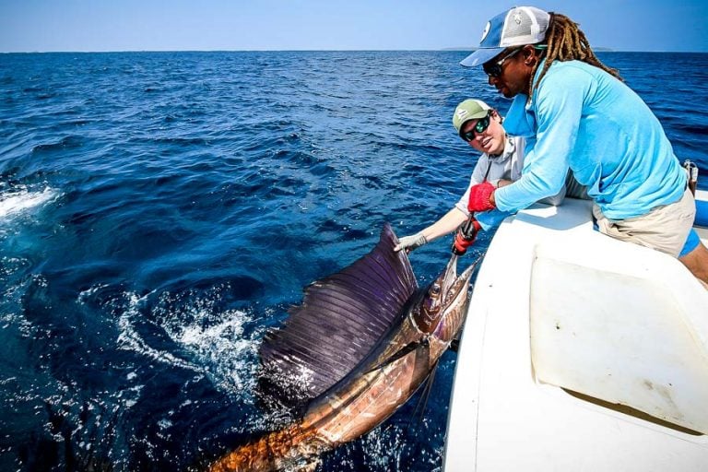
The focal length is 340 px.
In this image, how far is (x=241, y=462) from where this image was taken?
1896 millimetres

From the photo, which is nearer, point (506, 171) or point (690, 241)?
point (690, 241)

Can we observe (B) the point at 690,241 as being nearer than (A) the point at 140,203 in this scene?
Yes

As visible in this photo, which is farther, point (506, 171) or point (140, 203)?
point (140, 203)

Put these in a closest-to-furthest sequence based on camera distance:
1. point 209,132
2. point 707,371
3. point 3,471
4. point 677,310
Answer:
point 707,371
point 677,310
point 3,471
point 209,132

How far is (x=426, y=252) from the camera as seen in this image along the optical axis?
363 cm

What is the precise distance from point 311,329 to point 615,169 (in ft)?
6.20

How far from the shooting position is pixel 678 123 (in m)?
8.98

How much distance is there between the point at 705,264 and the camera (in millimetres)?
1826

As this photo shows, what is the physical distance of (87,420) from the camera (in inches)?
84.8

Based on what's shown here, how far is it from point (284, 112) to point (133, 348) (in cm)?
973

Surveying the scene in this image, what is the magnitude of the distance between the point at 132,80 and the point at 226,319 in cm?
2497

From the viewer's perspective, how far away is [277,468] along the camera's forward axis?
1.87 m

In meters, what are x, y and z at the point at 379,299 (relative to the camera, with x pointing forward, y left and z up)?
(2.26, -0.17, -0.42)

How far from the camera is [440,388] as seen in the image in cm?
233

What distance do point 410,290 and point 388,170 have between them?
3924mm

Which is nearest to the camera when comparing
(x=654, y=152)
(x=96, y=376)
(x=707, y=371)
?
(x=707, y=371)

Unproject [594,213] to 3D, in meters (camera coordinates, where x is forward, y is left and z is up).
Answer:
(1.96, -1.39, 0.13)

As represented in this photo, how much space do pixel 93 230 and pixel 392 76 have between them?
22532 mm

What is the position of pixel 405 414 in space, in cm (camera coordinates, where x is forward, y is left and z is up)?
(221, -33, -117)

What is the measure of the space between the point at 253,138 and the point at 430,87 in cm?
1190

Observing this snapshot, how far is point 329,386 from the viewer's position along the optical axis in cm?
204

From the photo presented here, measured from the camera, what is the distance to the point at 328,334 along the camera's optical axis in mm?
2197
